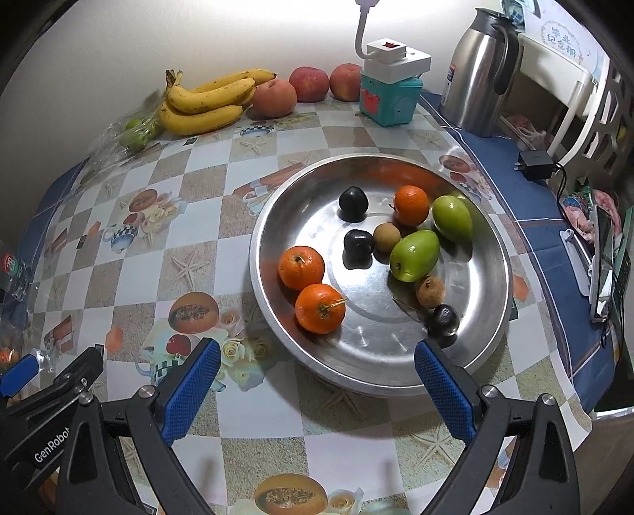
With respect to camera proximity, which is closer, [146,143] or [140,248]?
[140,248]

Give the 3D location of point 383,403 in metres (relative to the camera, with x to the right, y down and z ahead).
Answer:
(0.051, 0.100, 0.161)

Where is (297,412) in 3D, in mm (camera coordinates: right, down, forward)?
(-13, 105, 160)

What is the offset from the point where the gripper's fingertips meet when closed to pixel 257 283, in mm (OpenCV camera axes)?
(-43, -28, 43)

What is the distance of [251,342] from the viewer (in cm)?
18.5

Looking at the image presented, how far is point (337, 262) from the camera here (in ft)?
0.711

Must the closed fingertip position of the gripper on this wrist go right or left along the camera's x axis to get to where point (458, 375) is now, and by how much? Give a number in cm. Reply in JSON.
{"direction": "right", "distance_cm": 5.2}

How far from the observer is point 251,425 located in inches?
6.09

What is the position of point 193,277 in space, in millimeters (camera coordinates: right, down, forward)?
(-118, 4, 214)

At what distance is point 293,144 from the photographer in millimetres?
296

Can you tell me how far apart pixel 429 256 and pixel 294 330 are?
0.122 m

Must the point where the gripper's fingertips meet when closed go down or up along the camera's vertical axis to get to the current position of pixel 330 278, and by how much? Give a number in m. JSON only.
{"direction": "up", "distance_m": 0.032}

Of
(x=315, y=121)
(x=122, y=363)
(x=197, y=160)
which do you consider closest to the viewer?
(x=122, y=363)

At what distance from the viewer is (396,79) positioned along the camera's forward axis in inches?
9.35

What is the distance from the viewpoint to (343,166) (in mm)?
238

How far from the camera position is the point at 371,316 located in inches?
7.62

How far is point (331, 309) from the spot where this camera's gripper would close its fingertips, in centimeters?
3.9

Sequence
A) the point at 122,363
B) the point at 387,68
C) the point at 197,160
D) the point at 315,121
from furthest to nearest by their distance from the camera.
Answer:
the point at 315,121 > the point at 197,160 > the point at 387,68 > the point at 122,363

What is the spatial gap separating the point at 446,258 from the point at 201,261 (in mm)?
242

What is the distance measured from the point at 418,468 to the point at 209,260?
264 millimetres

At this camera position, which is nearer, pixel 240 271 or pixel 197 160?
pixel 240 271

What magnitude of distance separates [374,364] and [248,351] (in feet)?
0.323

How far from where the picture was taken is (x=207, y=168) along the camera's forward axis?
0.927 feet

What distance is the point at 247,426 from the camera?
6.08 inches

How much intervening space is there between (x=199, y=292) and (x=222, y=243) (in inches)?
2.18

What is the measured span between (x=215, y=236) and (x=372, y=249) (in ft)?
0.514

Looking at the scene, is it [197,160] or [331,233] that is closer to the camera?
[331,233]
